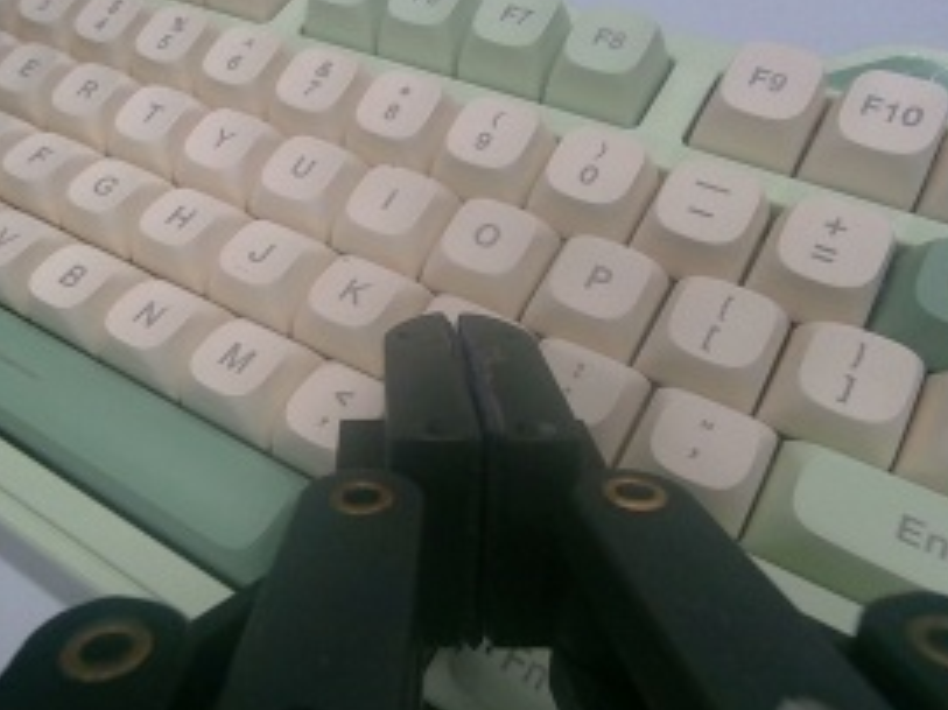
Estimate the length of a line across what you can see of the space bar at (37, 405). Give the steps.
Real span ≈ 1.8 cm
Edge pixels: (14, 444), (72, 348)
Apparent span = √((72 - 14)² + (444 - 348)²) = 112 px
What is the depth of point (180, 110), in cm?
14.9
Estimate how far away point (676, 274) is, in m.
0.12
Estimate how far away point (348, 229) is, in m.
0.13
